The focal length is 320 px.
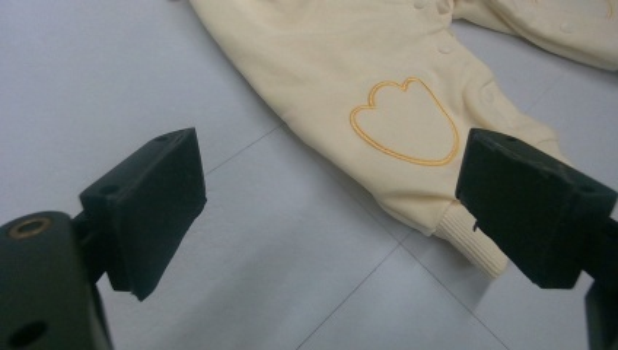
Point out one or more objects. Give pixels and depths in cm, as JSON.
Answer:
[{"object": "ribbed cuff", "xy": [467, 236], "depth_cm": 13.5}]

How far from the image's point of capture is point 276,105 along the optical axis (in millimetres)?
174

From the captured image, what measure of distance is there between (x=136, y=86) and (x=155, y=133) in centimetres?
3.9

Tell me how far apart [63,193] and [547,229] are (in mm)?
193

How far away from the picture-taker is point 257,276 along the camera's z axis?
0.466 ft

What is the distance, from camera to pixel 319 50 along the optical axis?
18.9cm

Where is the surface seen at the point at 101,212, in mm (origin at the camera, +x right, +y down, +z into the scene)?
(-41, 7, 62)

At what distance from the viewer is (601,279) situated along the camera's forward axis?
6.2 cm

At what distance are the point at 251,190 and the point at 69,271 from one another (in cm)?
11.1

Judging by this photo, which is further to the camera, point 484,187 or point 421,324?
point 421,324

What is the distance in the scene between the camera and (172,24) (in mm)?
220

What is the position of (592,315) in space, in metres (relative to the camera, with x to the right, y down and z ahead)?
(0.055, 0.027, 0.060)

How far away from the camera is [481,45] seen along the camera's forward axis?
22.6 cm

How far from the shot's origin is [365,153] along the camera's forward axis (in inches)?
5.97

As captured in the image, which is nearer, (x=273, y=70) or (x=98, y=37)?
(x=273, y=70)

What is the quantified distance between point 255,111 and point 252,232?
75 millimetres

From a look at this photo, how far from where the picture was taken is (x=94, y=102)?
7.17 inches

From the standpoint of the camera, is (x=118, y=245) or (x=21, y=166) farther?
(x=21, y=166)
